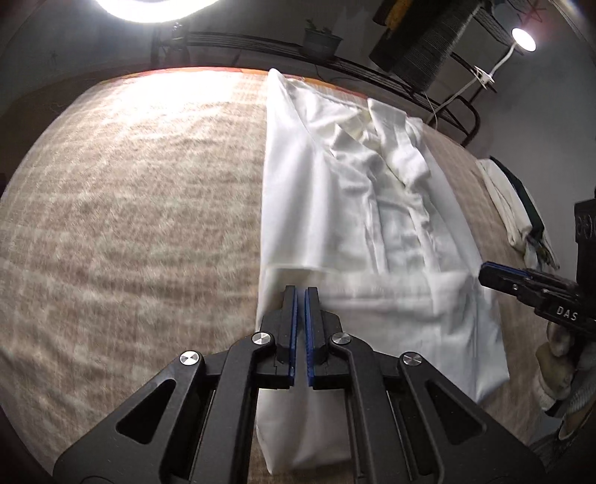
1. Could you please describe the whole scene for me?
A white garment or cloth, partly folded over, lies on a surface covered with beige checked fabric, with the dark jaws of a gripper reaching towards it. Another dark gripper, held by a gloved hand, comes in from the right, near a small pile of light and dark cloth. Behind the surface are a dark metal frame and bright lights.
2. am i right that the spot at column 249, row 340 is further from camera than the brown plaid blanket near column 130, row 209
No.
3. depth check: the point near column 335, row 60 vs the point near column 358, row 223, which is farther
The point near column 335, row 60.
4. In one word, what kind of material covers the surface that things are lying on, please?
Fabric
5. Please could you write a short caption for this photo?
Two dark grippers at work around a partly folded piece of white fabric.
